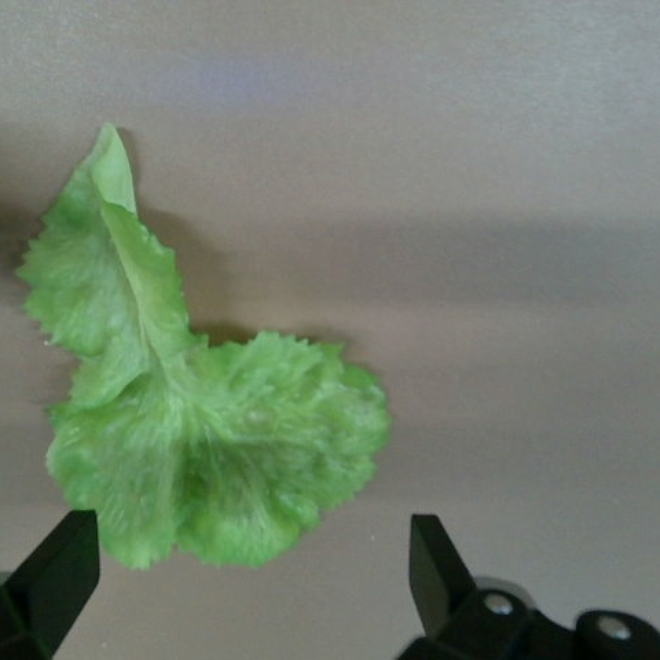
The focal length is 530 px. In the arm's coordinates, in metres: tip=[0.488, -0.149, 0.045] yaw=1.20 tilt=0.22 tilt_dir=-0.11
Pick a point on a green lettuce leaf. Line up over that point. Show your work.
Green lettuce leaf: at (205, 450)
Spot straight below the gripper: (257, 455)
Error right in the picture ~ -0.019 m
Error up in the picture ~ 0.004 m
Picture right, in the arm's axes = (cos(yaw), sin(yaw)) = (cos(1.20), sin(1.20)) = (0.362, 0.932)
Picture up, in the arm's axes = (-sin(yaw), cos(yaw)) = (-0.932, 0.362)
Move = error right * picture right + error up * picture up = -0.019 * (0.362, 0.932) + 0.004 * (-0.932, 0.362) = (-0.011, -0.016) m
Goal = tip + move = (0.488, -0.149) + (-0.011, -0.016) = (0.477, -0.165) m
Length of the move = sqrt((-0.011)**2 + (-0.016)**2) = 0.019 m
Already lined up (within 0.02 m)? 0.019 < 0.02, so yes
